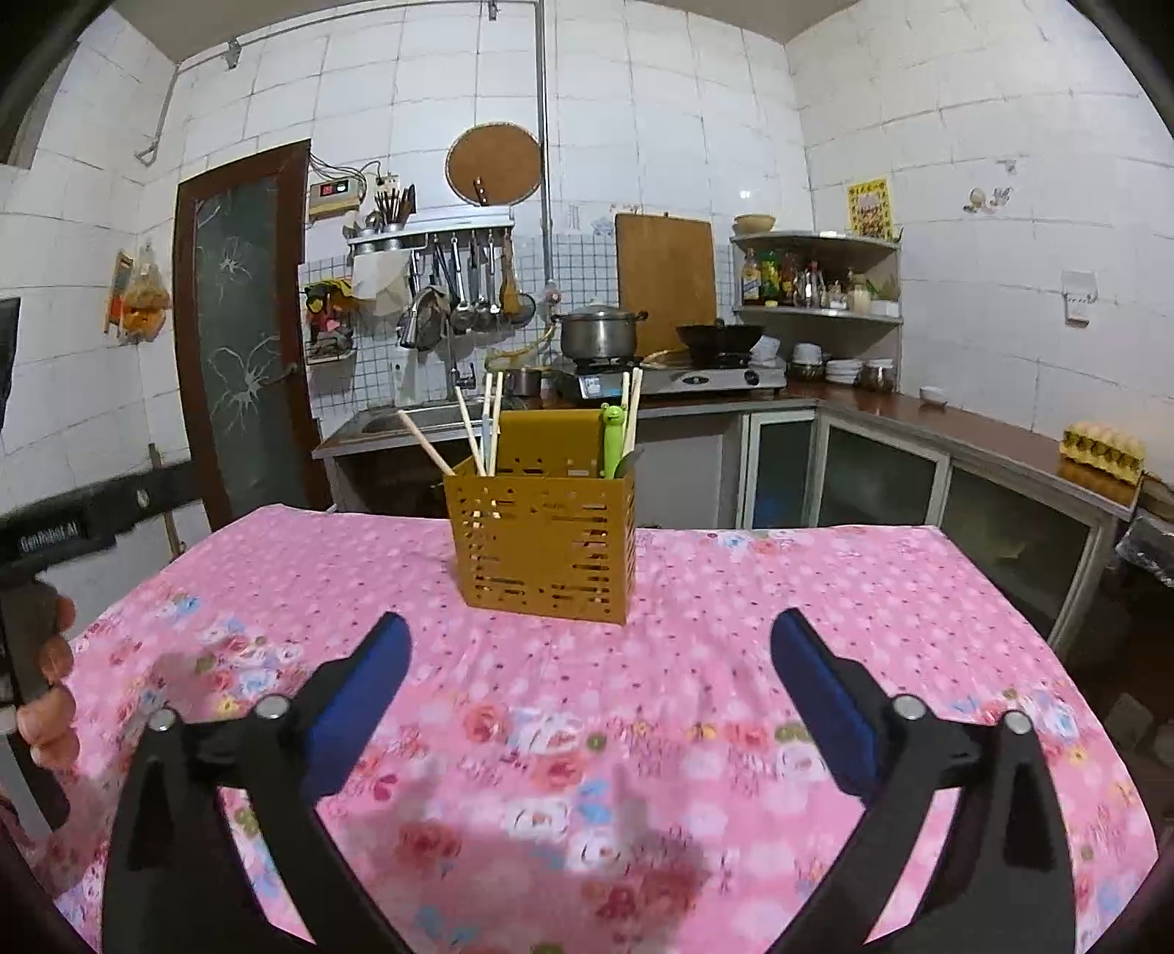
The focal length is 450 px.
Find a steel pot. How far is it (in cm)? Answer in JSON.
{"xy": [601, 332], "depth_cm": 130.5}
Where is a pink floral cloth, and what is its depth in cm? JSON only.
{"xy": [556, 787], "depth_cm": 21.8}
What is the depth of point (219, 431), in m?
1.372
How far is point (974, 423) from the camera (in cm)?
103.7
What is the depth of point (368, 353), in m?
1.461
